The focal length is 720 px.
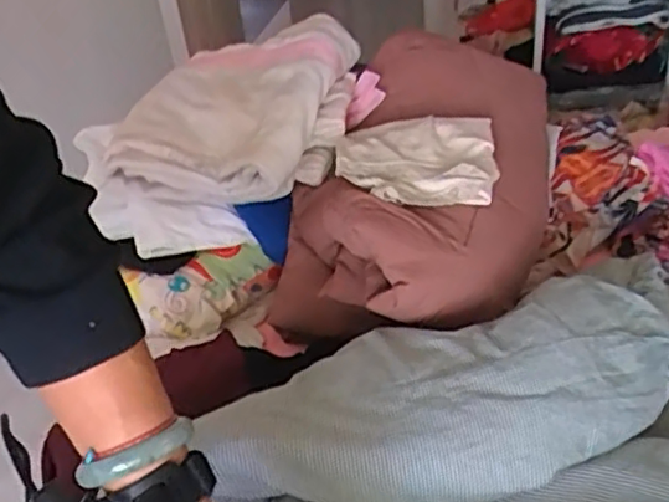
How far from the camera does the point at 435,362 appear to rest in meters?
0.621

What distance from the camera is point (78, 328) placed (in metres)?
0.384

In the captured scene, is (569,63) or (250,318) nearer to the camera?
(250,318)

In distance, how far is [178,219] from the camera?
85.7 centimetres

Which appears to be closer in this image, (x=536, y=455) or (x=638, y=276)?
(x=536, y=455)

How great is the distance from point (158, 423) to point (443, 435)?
245 mm

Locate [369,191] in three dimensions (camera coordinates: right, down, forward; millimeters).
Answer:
(36, -60, 734)

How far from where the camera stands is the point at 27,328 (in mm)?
385

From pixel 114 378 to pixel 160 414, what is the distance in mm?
33

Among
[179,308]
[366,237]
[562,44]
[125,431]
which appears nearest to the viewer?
[125,431]

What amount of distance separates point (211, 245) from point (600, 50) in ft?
4.115

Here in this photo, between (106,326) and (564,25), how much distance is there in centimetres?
153.6

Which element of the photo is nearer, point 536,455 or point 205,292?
point 536,455

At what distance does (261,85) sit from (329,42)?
98mm

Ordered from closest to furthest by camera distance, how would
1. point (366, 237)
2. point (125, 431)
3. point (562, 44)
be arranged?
point (125, 431) < point (366, 237) < point (562, 44)

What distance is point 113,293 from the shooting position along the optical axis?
1.306 ft

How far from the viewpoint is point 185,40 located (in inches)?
72.39

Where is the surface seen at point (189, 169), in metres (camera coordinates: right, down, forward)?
(-0.157, -0.088, 0.787)

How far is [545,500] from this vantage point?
59.0 cm

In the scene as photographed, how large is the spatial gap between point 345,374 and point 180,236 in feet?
1.026

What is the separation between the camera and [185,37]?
1.837 meters

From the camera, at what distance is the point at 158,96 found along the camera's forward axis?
867 mm

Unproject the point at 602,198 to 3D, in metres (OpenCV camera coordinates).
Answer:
(0.347, -0.068, 0.914)
